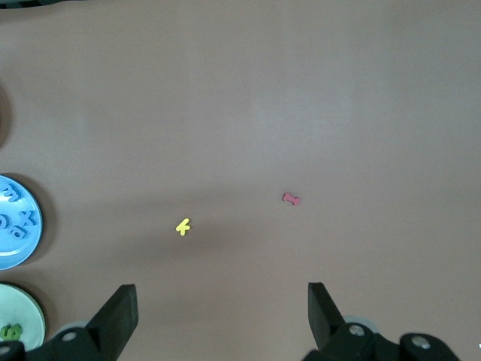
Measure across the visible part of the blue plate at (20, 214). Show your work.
Actual size ≈ 16.1 cm
Opposite edges: (21, 185), (21, 262)
Apparent size = 262 - 185 = 77 px
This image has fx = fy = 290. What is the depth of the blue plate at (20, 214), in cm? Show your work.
Depth = focal length · actual size / apparent size = 290 · 16.1 / 77 = 60.6 cm
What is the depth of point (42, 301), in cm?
62.6
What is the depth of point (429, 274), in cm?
60.8
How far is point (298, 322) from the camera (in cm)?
62.1
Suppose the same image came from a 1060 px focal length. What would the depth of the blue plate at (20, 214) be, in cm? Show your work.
Depth = focal length · actual size / apparent size = 1060 · 16.1 / 77 = 221.6 cm
